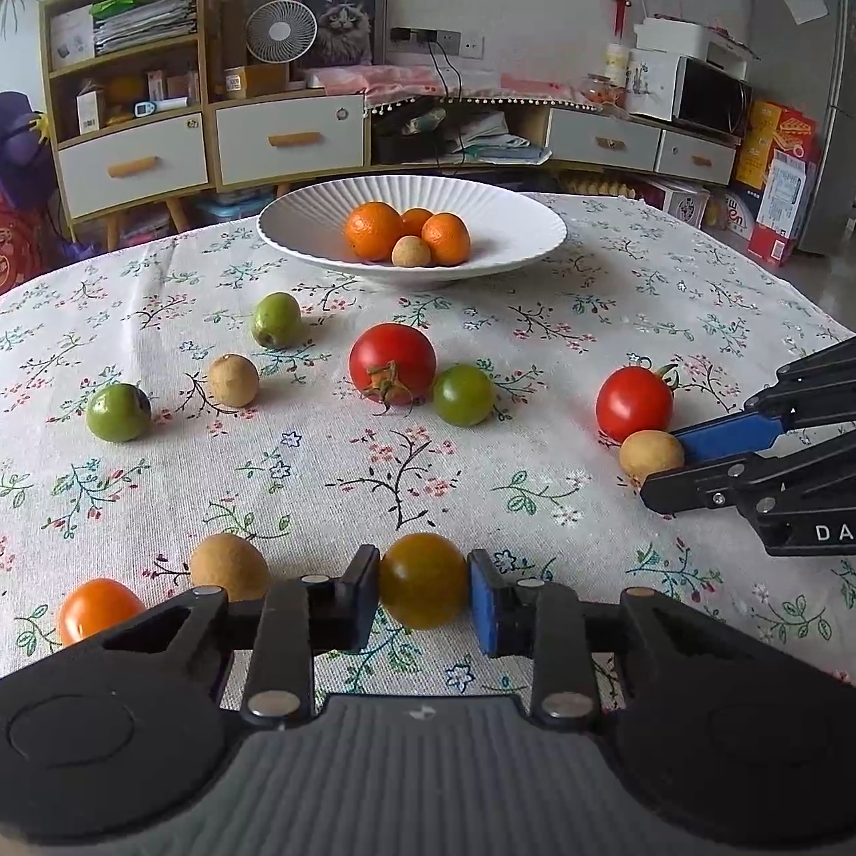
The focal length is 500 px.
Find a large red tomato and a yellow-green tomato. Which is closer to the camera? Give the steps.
Large red tomato: at (394, 359), depth ≈ 20.9 cm
Yellow-green tomato: at (423, 579), depth ≈ 13.4 cm
Compare the depths: 13.4 < 20.9
Closer: yellow-green tomato
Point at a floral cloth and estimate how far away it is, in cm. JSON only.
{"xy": [19, 507], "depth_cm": 16.9}
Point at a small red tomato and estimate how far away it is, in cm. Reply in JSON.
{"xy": [635, 401], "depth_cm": 20.6}
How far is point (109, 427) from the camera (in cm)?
19.3
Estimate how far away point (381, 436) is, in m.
0.213
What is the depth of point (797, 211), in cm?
129.0
